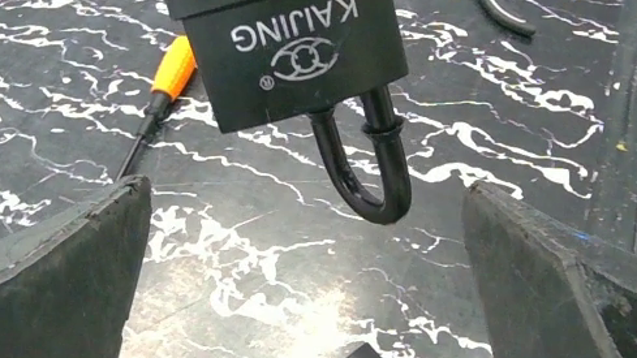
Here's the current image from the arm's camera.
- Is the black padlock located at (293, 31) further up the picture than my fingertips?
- yes
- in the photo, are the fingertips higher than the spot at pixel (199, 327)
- yes
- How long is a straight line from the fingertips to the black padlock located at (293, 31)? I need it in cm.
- around 4.2 centimeters
